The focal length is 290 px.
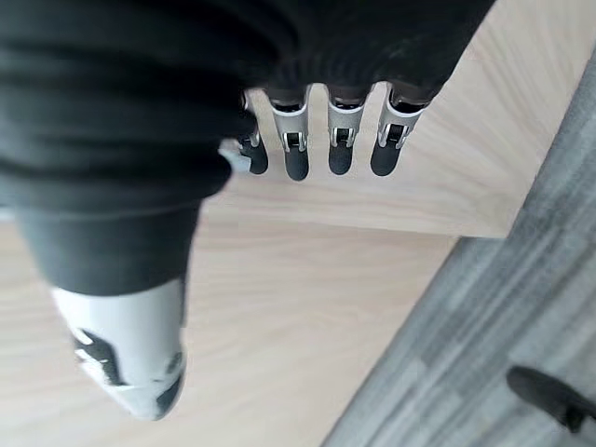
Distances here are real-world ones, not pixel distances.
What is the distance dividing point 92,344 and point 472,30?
11.1cm

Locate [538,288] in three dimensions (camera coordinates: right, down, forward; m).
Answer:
(0.489, 0.095, 0.565)

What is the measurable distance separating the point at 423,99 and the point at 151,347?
4.97 inches

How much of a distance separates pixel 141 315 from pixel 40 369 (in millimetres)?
256

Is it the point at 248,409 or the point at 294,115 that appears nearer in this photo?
the point at 294,115

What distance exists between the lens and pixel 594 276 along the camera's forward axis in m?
0.51

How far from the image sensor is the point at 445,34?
6.7cm

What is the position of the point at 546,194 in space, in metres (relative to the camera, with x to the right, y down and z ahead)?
(0.496, -0.085, 0.556)

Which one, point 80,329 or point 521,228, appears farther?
point 521,228

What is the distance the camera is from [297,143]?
153 millimetres

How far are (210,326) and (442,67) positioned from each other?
1.010ft

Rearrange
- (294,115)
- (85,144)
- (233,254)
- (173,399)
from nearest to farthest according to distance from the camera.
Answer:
(85,144) → (173,399) → (294,115) → (233,254)

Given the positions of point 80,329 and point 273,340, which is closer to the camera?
point 80,329

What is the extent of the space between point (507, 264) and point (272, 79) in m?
0.71

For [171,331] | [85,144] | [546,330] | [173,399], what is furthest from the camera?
[546,330]

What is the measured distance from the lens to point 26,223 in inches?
1.87

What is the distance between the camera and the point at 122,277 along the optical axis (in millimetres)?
56

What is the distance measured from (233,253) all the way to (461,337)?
623mm

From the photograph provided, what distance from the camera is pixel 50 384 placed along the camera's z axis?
0.25m

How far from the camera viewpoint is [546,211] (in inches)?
21.91

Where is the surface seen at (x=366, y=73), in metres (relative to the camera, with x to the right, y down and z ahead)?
(0.021, -0.043, 0.076)

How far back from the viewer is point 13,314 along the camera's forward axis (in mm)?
202

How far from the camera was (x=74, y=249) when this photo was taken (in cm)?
5.1
